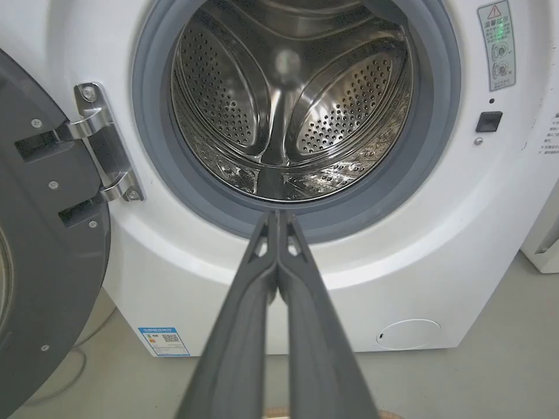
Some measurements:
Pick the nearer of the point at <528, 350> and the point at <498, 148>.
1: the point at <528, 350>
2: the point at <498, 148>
2

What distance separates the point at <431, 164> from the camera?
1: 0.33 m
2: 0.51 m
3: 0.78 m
1

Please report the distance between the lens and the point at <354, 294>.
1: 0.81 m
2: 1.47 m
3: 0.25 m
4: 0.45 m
4

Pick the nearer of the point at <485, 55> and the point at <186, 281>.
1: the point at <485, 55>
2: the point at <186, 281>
1

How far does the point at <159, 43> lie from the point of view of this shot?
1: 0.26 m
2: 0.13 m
1

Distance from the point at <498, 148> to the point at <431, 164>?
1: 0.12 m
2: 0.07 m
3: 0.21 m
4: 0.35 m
2

